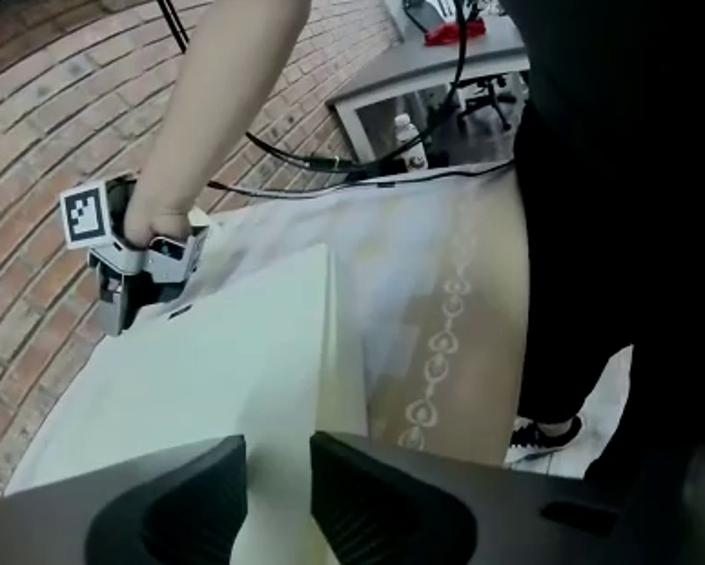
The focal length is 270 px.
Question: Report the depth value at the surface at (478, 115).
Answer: Roughly 219.7 cm

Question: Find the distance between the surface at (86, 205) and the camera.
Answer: Roughly 19.2 cm

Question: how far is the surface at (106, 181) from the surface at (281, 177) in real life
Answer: Roughly 66.7 cm

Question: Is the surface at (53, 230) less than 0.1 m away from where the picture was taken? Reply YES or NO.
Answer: NO

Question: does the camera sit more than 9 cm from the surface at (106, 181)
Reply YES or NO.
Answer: YES

